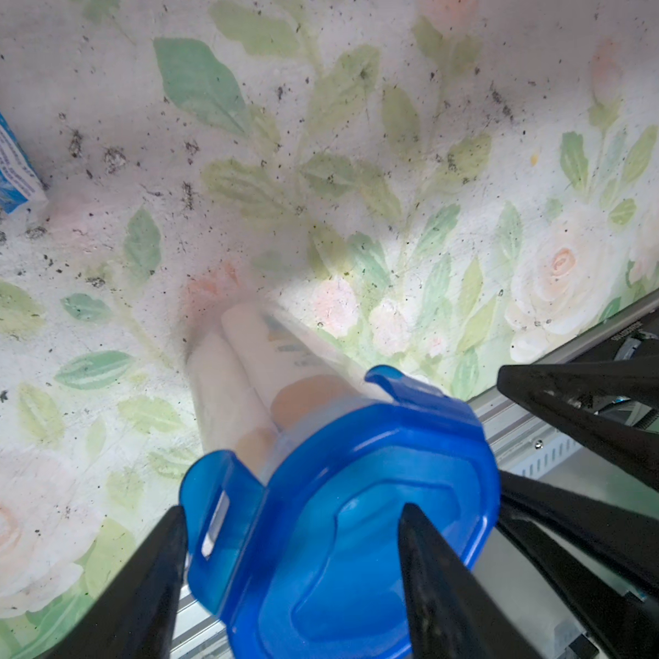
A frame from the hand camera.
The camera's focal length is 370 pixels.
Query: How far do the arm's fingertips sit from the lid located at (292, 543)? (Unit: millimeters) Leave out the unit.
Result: 5
